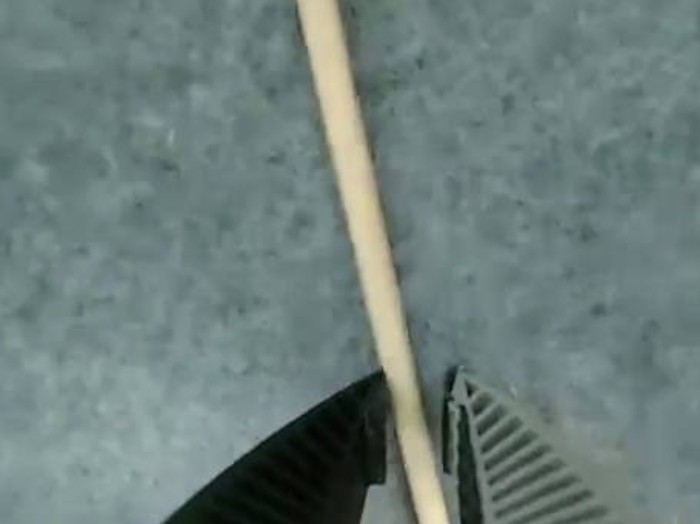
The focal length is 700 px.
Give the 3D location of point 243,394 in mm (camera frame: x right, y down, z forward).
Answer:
(-21, 26, 141)

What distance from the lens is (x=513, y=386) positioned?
0.461 feet

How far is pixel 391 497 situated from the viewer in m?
0.142

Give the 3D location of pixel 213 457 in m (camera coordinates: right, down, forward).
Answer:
(-0.028, 0.041, 0.146)

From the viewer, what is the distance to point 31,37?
118 mm

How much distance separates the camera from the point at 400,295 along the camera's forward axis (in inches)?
5.28

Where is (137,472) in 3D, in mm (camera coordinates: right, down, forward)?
(-44, 44, 149)

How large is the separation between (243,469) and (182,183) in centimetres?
5.2

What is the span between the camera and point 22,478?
0.496 ft

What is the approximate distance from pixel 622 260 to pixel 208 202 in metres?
0.077

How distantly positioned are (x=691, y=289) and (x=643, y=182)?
0.95 inches

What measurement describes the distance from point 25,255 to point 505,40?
94mm

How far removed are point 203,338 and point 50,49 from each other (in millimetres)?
56

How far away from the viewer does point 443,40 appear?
4.65 inches

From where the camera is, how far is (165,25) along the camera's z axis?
4.61 inches

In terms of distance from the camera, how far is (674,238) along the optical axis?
127 mm

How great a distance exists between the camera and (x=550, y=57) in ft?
0.387

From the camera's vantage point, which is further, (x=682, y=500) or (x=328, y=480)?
(x=682, y=500)

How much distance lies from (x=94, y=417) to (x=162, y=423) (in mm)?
13
